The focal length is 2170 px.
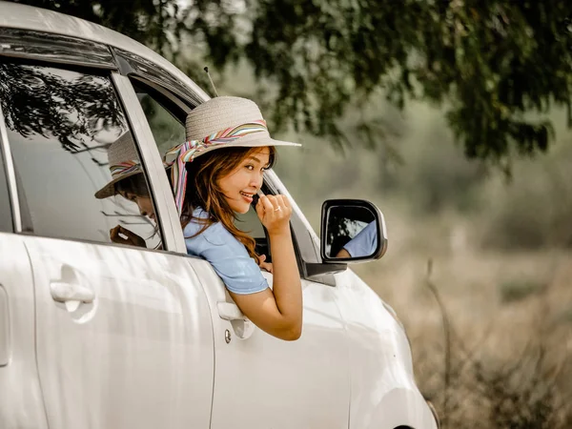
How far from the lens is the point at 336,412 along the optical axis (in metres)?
6.68

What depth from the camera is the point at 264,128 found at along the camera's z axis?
246 inches

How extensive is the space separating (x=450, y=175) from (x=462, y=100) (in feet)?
110

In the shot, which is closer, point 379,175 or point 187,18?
point 187,18

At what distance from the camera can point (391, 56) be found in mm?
13332

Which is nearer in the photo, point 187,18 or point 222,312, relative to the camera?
point 222,312

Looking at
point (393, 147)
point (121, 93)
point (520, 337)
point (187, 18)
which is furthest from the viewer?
point (520, 337)

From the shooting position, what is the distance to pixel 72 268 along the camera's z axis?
4610mm

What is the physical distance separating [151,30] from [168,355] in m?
7.07

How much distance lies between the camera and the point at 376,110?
50.3ft

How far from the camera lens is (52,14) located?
5638mm

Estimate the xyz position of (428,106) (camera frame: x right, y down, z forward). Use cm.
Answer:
(97, -74, 1474)

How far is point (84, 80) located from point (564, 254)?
67.9 ft

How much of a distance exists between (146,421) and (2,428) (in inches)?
34.3

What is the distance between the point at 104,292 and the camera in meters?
4.74

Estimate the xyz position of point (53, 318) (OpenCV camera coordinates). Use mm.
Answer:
(-472, 212, 4407)

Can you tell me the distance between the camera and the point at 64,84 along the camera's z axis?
542 centimetres

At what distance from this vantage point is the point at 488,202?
4502cm

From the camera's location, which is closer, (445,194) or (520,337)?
(520,337)

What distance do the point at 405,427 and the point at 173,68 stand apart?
1.84 metres

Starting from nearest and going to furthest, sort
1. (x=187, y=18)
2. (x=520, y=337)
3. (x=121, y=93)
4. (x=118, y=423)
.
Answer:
(x=118, y=423) → (x=121, y=93) → (x=187, y=18) → (x=520, y=337)

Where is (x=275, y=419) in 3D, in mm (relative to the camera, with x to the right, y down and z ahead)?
(-28, 570, 6010)

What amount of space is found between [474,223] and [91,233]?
129ft
